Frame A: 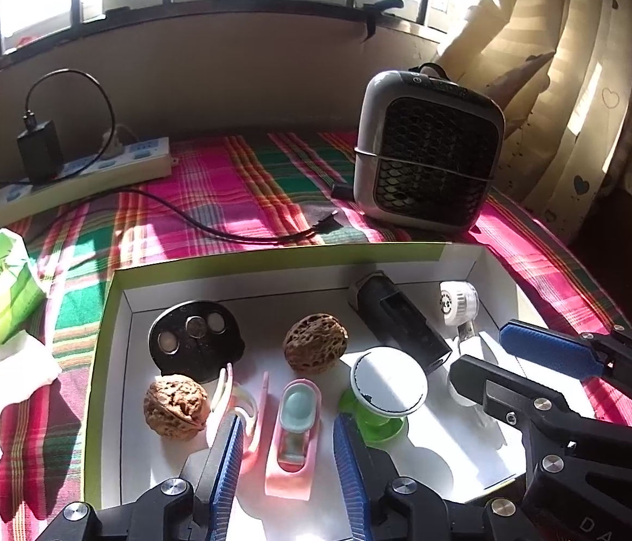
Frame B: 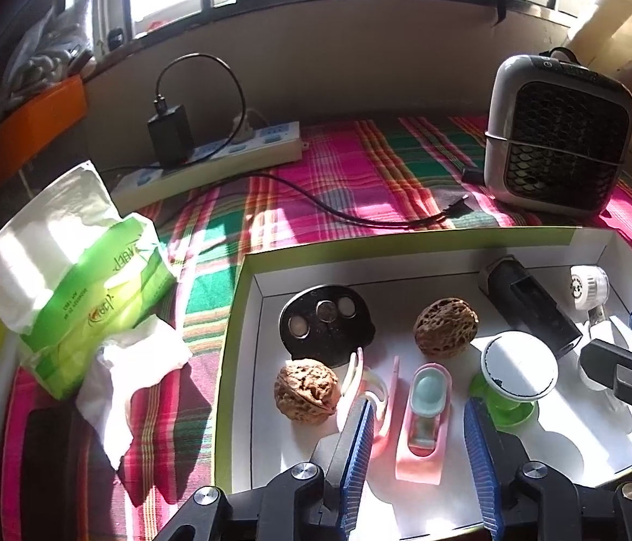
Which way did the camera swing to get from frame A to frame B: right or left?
Left
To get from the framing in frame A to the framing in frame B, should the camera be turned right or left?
Left
